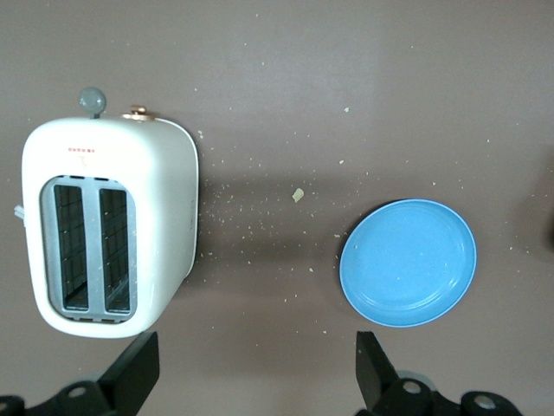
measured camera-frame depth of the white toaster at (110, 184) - 0.306 m
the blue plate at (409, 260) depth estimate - 0.497 m
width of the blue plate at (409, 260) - 0.198 m
